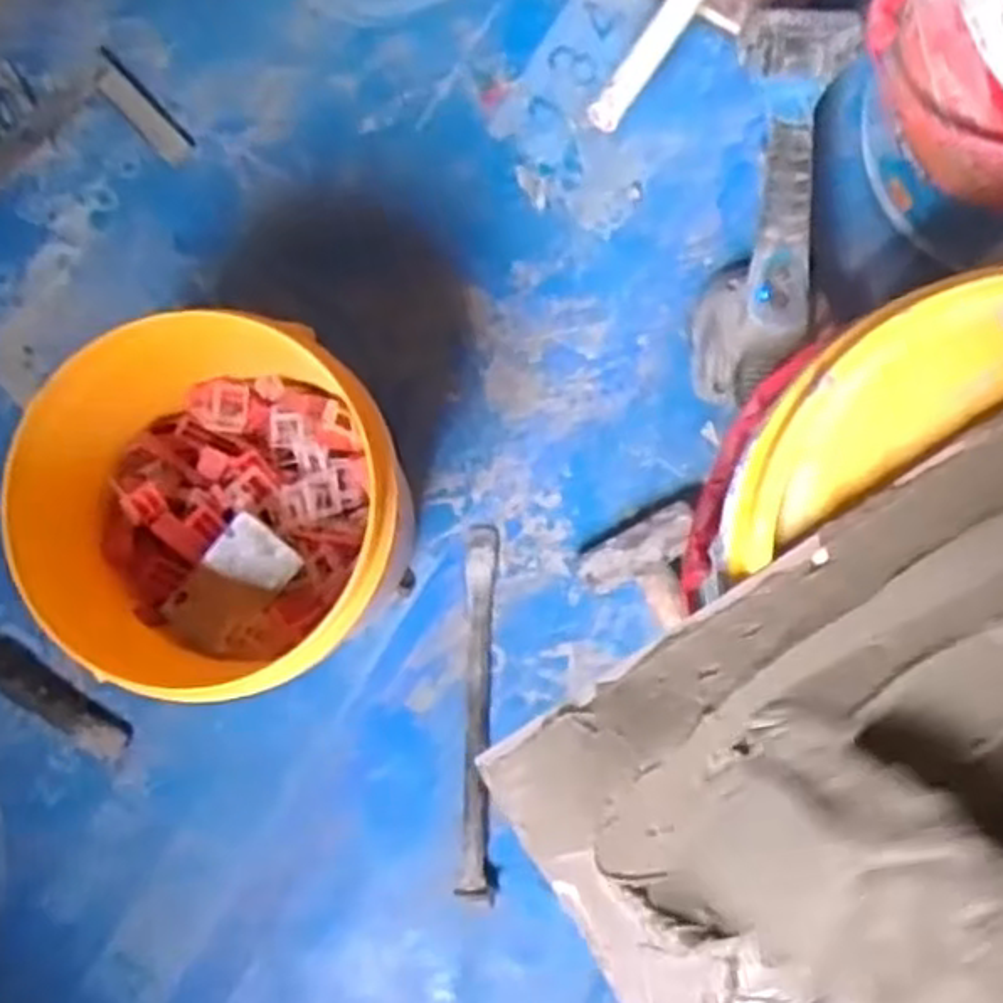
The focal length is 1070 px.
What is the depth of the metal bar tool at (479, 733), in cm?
88.0
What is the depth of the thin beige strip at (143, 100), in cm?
95.1
